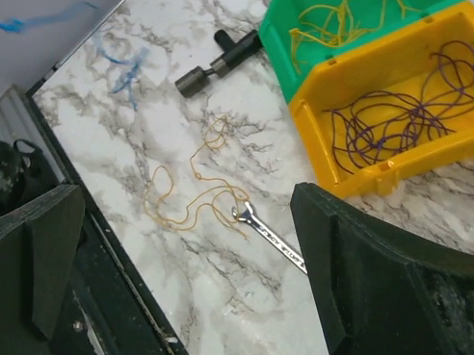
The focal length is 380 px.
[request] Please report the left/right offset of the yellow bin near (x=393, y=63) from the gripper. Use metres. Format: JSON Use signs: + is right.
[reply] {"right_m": 0.19}
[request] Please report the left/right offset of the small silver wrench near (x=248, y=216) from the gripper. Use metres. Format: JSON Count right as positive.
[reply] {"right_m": 0.06}
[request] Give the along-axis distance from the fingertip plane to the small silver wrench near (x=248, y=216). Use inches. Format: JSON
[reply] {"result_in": 5}
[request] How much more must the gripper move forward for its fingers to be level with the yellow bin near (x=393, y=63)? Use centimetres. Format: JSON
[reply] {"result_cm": 21}
